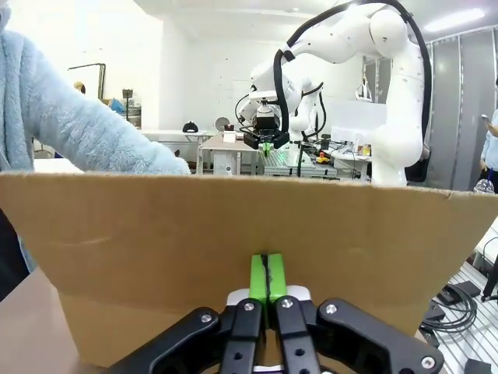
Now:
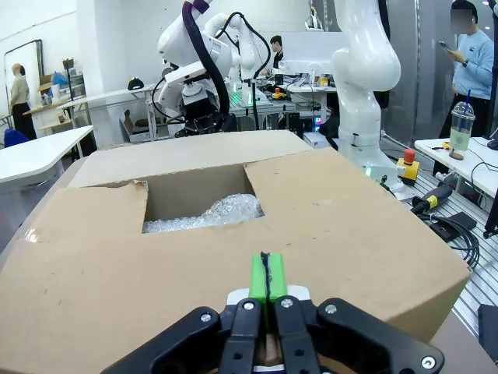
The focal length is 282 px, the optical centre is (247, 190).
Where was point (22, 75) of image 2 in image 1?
[82, 93]
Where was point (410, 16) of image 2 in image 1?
[454, 91]
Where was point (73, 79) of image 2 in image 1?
[130, 110]
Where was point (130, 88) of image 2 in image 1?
[184, 130]
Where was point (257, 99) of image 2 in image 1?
[302, 160]
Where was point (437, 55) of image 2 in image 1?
[478, 132]
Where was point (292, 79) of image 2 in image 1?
[337, 146]
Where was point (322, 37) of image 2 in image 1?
[370, 107]
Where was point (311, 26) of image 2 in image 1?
[361, 95]
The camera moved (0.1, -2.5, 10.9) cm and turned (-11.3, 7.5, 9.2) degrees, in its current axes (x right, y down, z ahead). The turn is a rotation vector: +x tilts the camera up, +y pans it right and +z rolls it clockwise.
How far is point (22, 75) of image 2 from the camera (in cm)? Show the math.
In image 1: (82, 93)
Lens distortion: too large to triangulate
Estimated depth: about 337.9 cm
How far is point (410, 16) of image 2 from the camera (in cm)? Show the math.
In image 1: (454, 91)
Lens distortion: too large to triangulate
Estimated depth: about 242.8 cm
